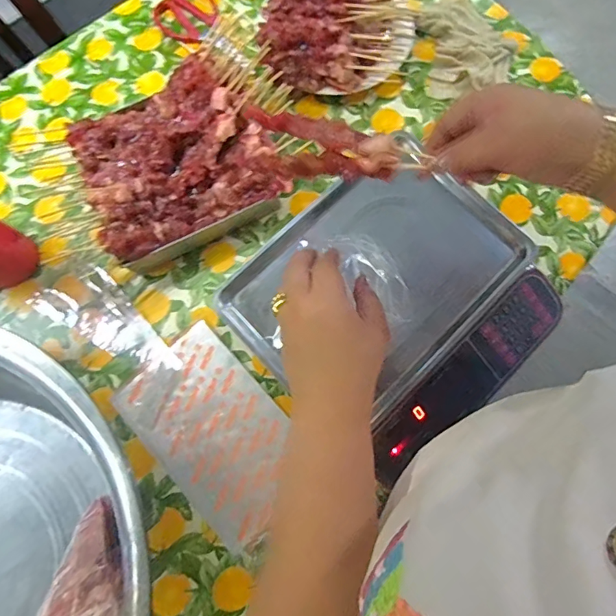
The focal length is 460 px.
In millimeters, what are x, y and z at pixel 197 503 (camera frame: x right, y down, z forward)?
(-130, 236, 605)

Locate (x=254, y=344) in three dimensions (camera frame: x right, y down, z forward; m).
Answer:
(-0.058, 0.039, 0.539)

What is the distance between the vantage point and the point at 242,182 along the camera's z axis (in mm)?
625

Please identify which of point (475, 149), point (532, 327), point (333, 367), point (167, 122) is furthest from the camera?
point (167, 122)

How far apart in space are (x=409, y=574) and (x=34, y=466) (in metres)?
0.580

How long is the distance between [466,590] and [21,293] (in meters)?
0.701

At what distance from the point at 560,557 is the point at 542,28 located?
2108mm

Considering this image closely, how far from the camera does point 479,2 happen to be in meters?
0.696

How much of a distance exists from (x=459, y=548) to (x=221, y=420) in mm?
437

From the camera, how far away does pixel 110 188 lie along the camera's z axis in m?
0.617

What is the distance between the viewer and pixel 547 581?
7.23 inches

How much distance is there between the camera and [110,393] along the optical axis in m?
0.655

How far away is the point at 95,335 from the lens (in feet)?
2.207

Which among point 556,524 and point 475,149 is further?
point 475,149

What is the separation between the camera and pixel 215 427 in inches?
24.26

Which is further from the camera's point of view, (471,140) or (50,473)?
(50,473)

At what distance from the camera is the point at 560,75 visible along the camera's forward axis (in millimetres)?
661

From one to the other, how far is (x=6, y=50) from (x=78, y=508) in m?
0.955

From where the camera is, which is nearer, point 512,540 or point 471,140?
point 512,540

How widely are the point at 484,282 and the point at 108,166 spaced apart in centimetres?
51.7

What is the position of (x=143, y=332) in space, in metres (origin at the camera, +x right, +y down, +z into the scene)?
(-0.219, 0.029, 0.661)

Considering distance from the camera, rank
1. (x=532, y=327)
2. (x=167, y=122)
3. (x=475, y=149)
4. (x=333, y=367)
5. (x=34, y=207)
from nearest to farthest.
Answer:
1. (x=475, y=149)
2. (x=333, y=367)
3. (x=532, y=327)
4. (x=167, y=122)
5. (x=34, y=207)

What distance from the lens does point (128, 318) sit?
669 millimetres
